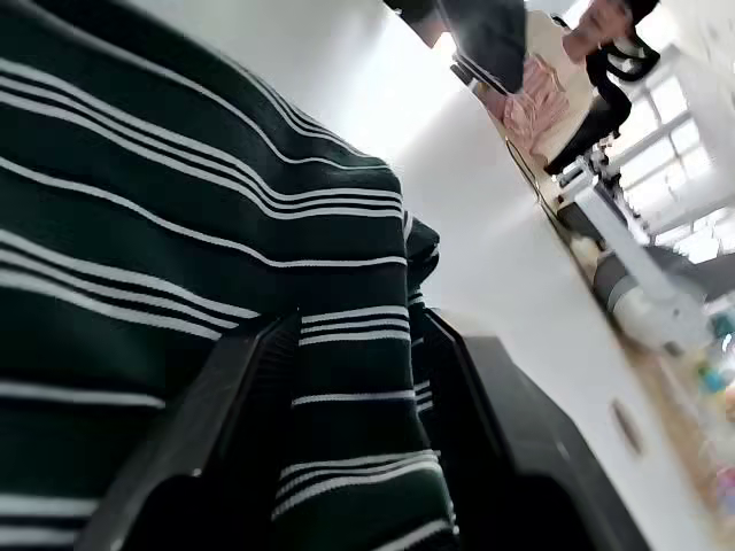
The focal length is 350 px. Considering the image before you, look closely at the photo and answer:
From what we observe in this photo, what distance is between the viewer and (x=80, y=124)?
8.8cm

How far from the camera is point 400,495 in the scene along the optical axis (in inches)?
2.98

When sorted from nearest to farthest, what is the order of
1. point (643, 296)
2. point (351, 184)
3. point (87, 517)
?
1. point (87, 517)
2. point (351, 184)
3. point (643, 296)

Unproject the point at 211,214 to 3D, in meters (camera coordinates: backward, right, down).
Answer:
(-0.102, -0.045, -0.024)

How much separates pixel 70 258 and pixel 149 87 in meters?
0.062

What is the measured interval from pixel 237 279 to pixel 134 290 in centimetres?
2.5

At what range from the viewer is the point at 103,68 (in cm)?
9.6

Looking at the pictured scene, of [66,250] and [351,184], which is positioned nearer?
[66,250]

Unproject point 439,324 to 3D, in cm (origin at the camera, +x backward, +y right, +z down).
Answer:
(-8.5, 1.8, 0.7)

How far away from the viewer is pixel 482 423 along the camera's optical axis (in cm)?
5.8

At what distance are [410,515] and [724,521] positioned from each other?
49.6 cm

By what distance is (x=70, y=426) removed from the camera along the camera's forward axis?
0.061 metres

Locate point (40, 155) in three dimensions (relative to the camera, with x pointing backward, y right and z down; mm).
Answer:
(-79, -74, -32)

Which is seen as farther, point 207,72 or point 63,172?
point 207,72

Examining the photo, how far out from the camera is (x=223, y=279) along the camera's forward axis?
0.313 feet

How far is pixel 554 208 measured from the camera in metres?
0.546

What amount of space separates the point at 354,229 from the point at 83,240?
0.242ft

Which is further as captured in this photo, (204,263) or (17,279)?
(204,263)

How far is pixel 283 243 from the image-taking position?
11.3 centimetres

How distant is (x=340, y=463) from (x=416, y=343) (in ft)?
0.141

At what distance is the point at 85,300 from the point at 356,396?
2.49 inches

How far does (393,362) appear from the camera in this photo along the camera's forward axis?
100 millimetres

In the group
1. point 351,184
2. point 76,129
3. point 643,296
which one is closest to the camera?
point 76,129
